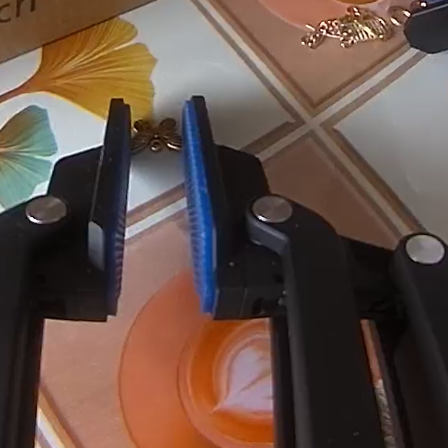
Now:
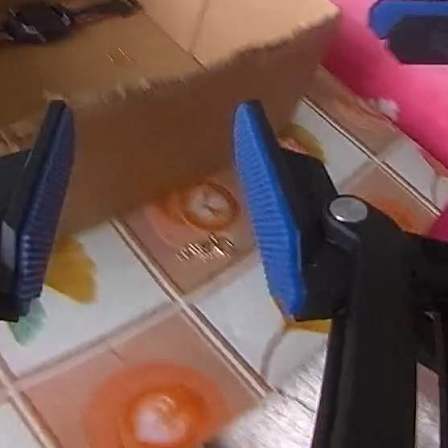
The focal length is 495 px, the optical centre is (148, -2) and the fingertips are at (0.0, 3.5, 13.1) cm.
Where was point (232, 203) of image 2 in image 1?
out of view
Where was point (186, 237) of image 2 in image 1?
[312, 12]
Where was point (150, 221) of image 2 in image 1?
out of view
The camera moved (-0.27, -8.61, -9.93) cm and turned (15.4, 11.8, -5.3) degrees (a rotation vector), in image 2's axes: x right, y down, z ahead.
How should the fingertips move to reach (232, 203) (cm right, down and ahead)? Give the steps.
Match in image 1: out of view, so can't triangulate
Estimated depth: about 29.0 cm
Right of the camera: about 5.2 cm
Down from the camera: about 12.9 cm
Offset = (right, down, depth) - fingertips = (5.2, 12.9, 29.0) - (0.0, 3.5, 13.1) = (5.2, 9.4, 15.9) cm
Is that point where the fingertips would close? no
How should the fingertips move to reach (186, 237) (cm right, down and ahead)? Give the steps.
Match in image 1: (312, 12)
Lens distortion: too large to triangulate
Estimated depth: about 26.2 cm
Right of the camera: about 2.2 cm
Down from the camera: about 13.8 cm
Offset = (right, down, depth) - fingertips = (2.2, 13.8, 26.2) - (0.0, 3.5, 13.1) = (2.2, 10.3, 13.1) cm
Is that point where the fingertips would close? no
